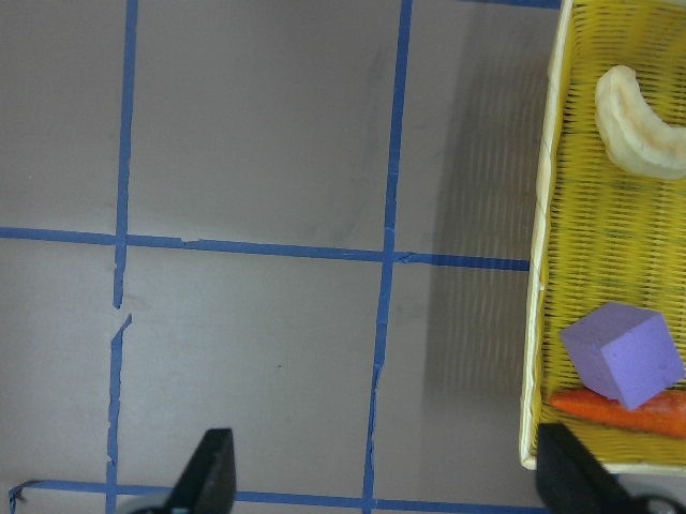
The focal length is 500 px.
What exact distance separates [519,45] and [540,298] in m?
0.226

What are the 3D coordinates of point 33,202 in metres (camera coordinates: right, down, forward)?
(-0.281, -0.051, 0.449)

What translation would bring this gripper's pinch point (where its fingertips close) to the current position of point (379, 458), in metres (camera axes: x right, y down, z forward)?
(0.021, 0.132, 0.311)

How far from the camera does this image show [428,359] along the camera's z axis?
46.4cm

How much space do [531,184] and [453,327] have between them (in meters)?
0.148

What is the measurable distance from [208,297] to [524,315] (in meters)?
0.293

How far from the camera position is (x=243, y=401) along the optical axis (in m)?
0.465

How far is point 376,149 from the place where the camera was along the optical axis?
1.471 ft

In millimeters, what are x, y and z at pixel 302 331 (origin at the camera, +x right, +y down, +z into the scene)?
(-39, 67, 461)

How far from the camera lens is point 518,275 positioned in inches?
18.10

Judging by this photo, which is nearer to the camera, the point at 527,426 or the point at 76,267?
the point at 527,426

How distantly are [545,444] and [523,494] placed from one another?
0.396 meters

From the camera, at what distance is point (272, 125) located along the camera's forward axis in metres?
0.446

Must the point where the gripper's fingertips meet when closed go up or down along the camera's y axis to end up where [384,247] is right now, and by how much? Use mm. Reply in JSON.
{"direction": "up", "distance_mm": 68}

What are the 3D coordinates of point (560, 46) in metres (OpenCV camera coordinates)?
(0.166, -0.164, 0.383)

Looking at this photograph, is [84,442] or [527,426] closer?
[527,426]

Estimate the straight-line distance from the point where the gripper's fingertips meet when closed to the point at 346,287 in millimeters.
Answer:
299

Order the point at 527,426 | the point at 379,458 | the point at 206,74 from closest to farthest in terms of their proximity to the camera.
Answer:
the point at 527,426 → the point at 206,74 → the point at 379,458

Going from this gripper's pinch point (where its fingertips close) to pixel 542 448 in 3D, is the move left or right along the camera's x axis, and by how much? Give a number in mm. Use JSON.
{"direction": "right", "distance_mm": 44}

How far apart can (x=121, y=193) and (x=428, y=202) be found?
0.910ft

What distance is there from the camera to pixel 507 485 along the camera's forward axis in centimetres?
47.5

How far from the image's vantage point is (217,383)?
0.464m

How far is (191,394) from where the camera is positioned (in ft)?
1.524

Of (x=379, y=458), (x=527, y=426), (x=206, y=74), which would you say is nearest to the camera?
(x=527, y=426)

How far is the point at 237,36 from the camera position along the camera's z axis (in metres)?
0.439

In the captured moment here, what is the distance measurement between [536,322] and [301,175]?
0.771ft
